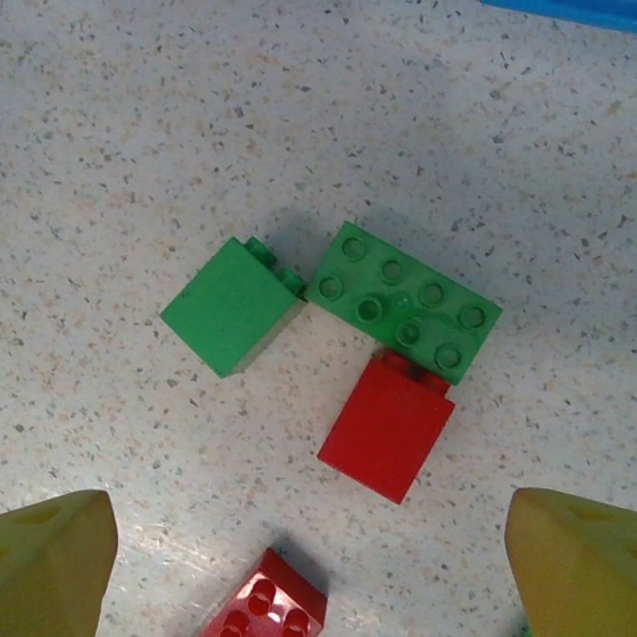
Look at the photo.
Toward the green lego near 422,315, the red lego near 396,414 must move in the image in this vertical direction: up.
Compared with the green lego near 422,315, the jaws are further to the left in the image.
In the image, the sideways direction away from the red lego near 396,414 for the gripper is left.
